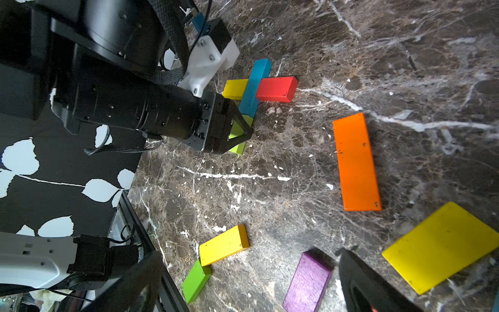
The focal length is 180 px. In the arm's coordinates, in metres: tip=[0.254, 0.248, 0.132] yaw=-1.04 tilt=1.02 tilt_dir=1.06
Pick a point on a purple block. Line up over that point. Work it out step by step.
Purple block: pixel (312, 272)
Spot straight below the gripper: (322, 247)
Error right in the image ≈ -0.008 m
Error up in the image ≈ -0.021 m
Image right, in the arm's axes = (cos(yaw), sin(yaw)) = (cos(-1.04), sin(-1.04)) = (0.506, -0.862)
Image up, in the arm's axes = (-sin(yaw), cos(yaw)) = (0.862, 0.506)
Move = error right · image right + error up · image up = -0.008 · (0.506, -0.862) + (-0.021) · (0.862, 0.506) = (-0.022, -0.004) m
Goal = tip + move = (0.254, 0.248) + (-0.022, -0.004) = (0.232, 0.244) m
Distance to move = √((-0.022)² + (-0.004)²) = 0.022 m
Lined up before moving (within 0.02 m)? 0.022 ≥ 0.02, so no
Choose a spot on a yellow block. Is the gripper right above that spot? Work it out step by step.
Yellow block: pixel (451, 239)
Spot straight below the gripper: (322, 247)
Error right in the image ≈ 0.093 m
Error up in the image ≈ 0.009 m
Image right, in the arm's axes = (cos(yaw), sin(yaw)) = (cos(-1.04), sin(-1.04)) = (0.506, -0.862)
Image up, in the arm's axes = (-sin(yaw), cos(yaw)) = (0.862, 0.506)
Move = error right · image right + error up · image up = 0.093 · (0.506, -0.862) + 0.009 · (0.862, 0.506) = (0.055, -0.076) m
Goal = tip + move = (0.254, 0.248) + (0.055, -0.076) = (0.309, 0.172) m
Distance to move = √(0.055² + (-0.076)²) = 0.094 m
Lined up (within 0.02 m)? 0.094 ≥ 0.02, so no
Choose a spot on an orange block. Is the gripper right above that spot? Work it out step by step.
Orange block: pixel (356, 163)
Spot straight below the gripper: (322, 247)
Error right in the image ≈ 0.048 m
Error up in the image ≈ 0.072 m
Image right, in the arm's axes = (cos(yaw), sin(yaw)) = (cos(-1.04), sin(-1.04)) = (0.506, -0.862)
Image up, in the arm's axes = (-sin(yaw), cos(yaw)) = (0.862, 0.506)
Move = error right · image right + error up · image up = 0.048 · (0.506, -0.862) + 0.072 · (0.862, 0.506) = (0.086, -0.005) m
Goal = tip + move = (0.254, 0.248) + (0.086, -0.005) = (0.340, 0.243) m
Distance to move = √(0.086² + (-0.005)²) = 0.086 m
Lined up (within 0.02 m)? 0.086 ≥ 0.02, so no
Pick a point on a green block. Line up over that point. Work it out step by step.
Green block: pixel (200, 273)
Spot straight below the gripper: (322, 247)
Error right in the image ≈ -0.186 m
Error up in the image ≈ -0.044 m
Image right, in the arm's axes = (cos(yaw), sin(yaw)) = (cos(-1.04), sin(-1.04)) = (0.506, -0.862)
Image up, in the arm's axes = (-sin(yaw), cos(yaw)) = (0.862, 0.506)
Move = error right · image right + error up · image up = -0.186 · (0.506, -0.862) + (-0.044) · (0.862, 0.506) = (-0.132, 0.138) m
Goal = tip + move = (0.254, 0.248) + (-0.132, 0.138) = (0.122, 0.386) m
Distance to move = √((-0.132)² + 0.138²) = 0.191 m
Lined up before moving (within 0.02 m)? 0.191 ≥ 0.02, so no
